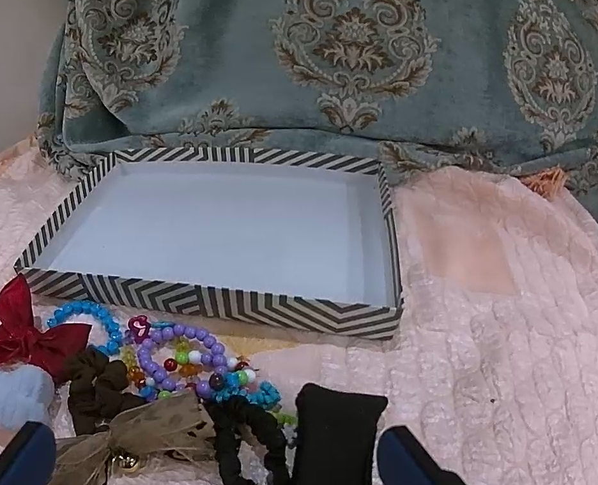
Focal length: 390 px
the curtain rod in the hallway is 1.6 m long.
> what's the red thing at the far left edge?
a red fabric bow
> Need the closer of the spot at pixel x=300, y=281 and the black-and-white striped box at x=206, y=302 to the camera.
black-and-white striped box at x=206, y=302
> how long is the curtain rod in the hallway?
the curtain rod in the hallway is 1.6 m long.
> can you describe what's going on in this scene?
an empty shallow box with a striped rim sits on a pale pink quilted cover, with a teal patterned fabric behind it. in front of it is a pile of hair accessories and colorful beaded bracelets, and two dark gripper tips poke in at the bottom corners.
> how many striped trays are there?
just one
